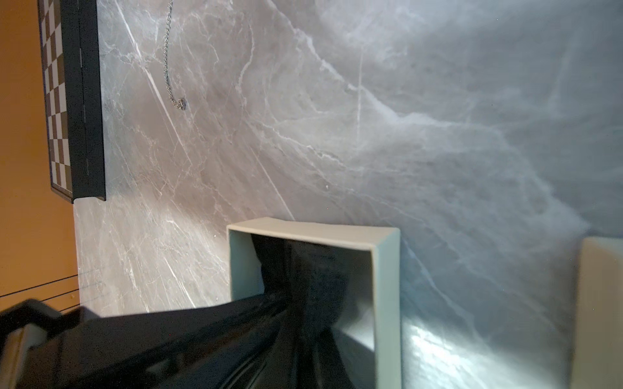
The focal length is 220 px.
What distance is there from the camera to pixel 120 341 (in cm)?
7.7

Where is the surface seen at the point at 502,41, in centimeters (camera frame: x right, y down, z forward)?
(7.2, -5.0, 7.9)

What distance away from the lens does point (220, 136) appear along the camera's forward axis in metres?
0.17

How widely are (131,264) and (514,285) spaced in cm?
39.1

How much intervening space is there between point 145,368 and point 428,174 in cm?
13.0

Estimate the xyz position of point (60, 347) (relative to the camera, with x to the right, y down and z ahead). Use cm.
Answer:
(-8.1, 4.9, 7.2)

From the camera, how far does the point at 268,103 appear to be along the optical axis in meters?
0.14

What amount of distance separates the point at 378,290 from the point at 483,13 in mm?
103

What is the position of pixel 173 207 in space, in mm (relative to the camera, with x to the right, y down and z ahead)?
(-135, 17, 224)

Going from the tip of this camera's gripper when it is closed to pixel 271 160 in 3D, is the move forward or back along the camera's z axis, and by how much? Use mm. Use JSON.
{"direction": "forward", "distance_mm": 49}

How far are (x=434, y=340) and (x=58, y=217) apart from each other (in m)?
0.76

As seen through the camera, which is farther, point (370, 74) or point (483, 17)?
point (370, 74)

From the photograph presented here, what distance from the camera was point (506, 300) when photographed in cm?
8.3

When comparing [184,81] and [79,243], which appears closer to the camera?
[184,81]

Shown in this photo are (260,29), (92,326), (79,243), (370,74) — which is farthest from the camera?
(79,243)

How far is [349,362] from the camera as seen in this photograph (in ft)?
0.40

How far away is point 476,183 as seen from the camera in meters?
0.09

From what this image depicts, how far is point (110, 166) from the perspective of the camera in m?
0.33

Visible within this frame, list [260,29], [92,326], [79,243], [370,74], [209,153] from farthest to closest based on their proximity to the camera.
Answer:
[79,243], [209,153], [260,29], [370,74], [92,326]

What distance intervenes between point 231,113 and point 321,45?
0.267 feet

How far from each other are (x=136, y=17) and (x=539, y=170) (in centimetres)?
36.3

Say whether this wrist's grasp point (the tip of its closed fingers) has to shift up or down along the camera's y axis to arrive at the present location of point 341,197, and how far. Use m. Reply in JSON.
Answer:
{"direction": "up", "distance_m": 0.047}

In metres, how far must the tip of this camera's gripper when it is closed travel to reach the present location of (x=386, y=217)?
0.06

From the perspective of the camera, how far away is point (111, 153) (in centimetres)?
31.9

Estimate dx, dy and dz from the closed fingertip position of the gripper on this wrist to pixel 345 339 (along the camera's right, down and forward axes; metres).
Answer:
(0.022, 0.028, 0.027)

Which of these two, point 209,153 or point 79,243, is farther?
point 79,243

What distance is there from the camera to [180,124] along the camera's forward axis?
20.6 centimetres
